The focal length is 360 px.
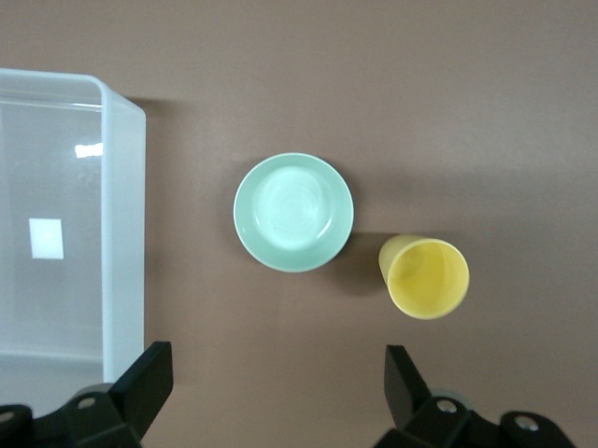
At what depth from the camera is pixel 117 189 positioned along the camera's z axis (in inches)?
12.77

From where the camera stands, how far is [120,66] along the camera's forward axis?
1.230 feet

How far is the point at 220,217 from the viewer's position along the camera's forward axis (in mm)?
403

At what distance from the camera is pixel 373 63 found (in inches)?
14.93

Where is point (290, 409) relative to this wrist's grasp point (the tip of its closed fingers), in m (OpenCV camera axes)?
(-0.004, 0.159, 0.275)

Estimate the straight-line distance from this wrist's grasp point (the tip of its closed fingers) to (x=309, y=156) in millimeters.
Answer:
248

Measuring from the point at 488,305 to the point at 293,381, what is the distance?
0.25m

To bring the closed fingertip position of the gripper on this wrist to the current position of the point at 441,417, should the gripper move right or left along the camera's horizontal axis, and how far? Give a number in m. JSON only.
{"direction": "right", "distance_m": 0.049}

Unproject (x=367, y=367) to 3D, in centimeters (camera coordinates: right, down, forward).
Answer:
(7.9, 16.7, 43.3)

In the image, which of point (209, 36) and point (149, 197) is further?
point (149, 197)

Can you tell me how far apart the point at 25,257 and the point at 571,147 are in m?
0.62

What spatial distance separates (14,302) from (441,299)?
47.1 centimetres

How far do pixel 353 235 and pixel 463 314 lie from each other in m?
0.16

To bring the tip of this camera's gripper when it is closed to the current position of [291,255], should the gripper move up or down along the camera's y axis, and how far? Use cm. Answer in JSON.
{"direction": "up", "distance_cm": 3.3}

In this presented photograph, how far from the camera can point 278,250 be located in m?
0.40

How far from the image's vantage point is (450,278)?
1.189ft

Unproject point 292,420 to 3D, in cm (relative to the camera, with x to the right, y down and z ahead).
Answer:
(-1.1, 23.6, 44.2)

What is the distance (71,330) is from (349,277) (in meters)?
0.33

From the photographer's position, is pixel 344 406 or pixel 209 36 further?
pixel 344 406

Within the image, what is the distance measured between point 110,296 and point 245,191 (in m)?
0.16

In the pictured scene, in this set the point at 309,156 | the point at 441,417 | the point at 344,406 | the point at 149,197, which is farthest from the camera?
the point at 344,406

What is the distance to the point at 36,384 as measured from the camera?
38.3 cm

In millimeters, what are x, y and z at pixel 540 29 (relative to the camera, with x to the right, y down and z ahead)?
(250, -209, 377)

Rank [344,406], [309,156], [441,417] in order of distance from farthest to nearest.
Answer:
[344,406] → [309,156] → [441,417]

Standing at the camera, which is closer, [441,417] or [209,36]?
[441,417]

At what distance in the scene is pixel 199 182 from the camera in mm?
396

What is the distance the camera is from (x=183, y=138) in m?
0.39
